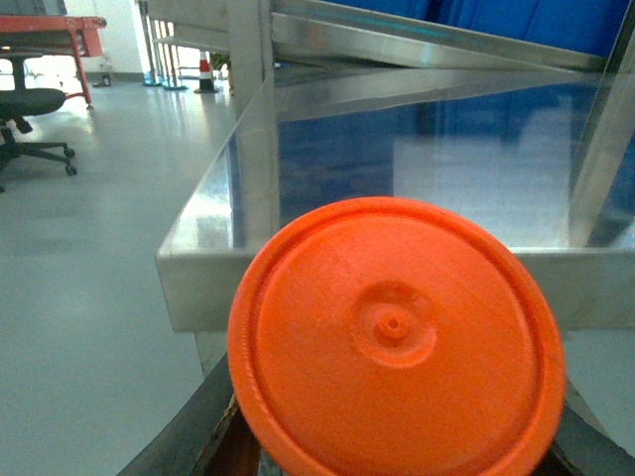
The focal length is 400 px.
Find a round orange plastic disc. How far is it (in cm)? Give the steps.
Pixel: (395, 347)
Opposite edges: (228, 336), (559, 336)
Size in pixels = 559 - 228 = 331 px
Real size ≈ 5.2 cm
Depth = focal length * real size / size in pixels = 400 * 5.2 / 331 = 6.3 cm
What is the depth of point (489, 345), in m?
0.062
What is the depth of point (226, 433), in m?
0.064
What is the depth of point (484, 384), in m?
0.061
